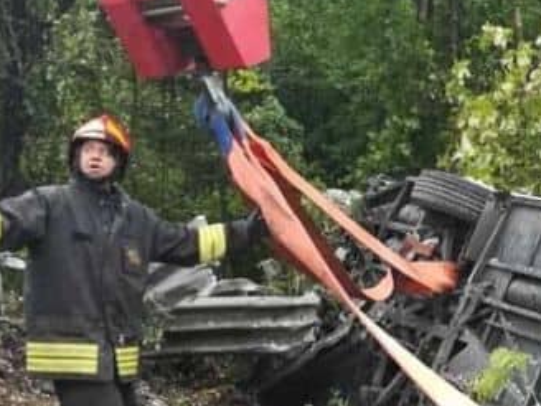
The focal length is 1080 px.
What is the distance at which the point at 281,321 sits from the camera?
7298mm

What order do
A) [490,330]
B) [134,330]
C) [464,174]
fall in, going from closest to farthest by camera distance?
[134,330] → [490,330] → [464,174]

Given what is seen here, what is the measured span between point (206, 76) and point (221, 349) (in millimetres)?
2194

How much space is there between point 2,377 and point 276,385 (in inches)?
71.6

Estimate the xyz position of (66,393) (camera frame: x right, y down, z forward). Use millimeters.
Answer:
(-767, 741, 4447)

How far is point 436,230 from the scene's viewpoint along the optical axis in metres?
6.85

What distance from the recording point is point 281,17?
1214 centimetres

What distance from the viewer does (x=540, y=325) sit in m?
5.76

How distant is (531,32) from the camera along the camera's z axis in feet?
36.5

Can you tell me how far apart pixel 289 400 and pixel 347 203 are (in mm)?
1435

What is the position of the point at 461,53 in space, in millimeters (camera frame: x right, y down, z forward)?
(1991, -1578, 11298)

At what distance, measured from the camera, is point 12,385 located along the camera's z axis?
6.50m

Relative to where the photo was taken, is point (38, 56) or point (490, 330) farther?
point (38, 56)

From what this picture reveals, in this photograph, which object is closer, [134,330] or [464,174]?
[134,330]

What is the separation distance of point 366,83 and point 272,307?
476 centimetres

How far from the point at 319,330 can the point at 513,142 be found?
8.23 ft

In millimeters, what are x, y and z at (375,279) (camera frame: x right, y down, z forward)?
(706, 519, 7338)

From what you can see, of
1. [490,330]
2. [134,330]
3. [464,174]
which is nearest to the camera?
[134,330]

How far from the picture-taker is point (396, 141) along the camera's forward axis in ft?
36.3

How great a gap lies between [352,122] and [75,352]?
7.87 meters

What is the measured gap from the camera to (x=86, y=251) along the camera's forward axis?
4498 mm

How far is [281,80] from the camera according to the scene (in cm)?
1210

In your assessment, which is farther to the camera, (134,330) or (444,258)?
(444,258)
